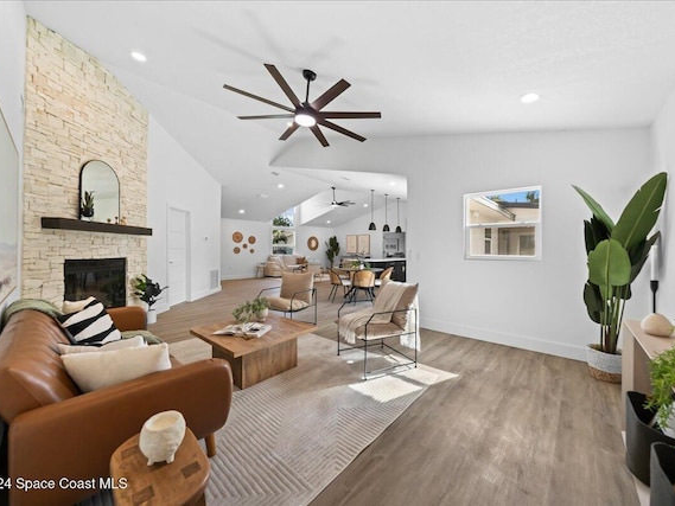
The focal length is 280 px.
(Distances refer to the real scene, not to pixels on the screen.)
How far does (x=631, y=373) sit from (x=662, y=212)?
65.8 inches

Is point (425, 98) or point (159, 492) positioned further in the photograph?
point (425, 98)

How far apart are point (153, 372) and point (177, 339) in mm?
2922

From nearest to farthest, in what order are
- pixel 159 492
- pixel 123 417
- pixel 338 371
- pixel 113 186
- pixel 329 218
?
1. pixel 159 492
2. pixel 123 417
3. pixel 338 371
4. pixel 113 186
5. pixel 329 218

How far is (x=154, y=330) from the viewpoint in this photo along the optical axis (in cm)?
447

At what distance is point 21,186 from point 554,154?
5935 mm

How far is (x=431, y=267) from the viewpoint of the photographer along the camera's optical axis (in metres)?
4.36

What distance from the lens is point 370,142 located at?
16.3ft

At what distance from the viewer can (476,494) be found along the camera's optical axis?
1.47m

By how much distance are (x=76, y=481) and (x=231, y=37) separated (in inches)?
127

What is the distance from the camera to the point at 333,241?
47.4 ft

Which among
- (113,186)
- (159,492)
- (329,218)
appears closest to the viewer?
(159,492)

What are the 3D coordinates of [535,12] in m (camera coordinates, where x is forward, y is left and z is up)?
(1.73, -1.26, 1.52)

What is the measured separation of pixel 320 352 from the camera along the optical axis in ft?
11.3

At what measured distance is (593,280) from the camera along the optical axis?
2.44 m

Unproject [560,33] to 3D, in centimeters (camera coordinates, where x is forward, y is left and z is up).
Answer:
(186, -152, 149)

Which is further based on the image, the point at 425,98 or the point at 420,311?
the point at 420,311

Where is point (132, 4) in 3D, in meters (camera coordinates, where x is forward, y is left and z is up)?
(2.46, 1.73, 2.12)

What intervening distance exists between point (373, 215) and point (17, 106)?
11.7 meters

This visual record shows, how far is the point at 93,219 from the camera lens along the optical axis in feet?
12.9

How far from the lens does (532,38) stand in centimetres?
194

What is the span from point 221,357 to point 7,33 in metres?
3.02

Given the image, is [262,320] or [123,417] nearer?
[123,417]
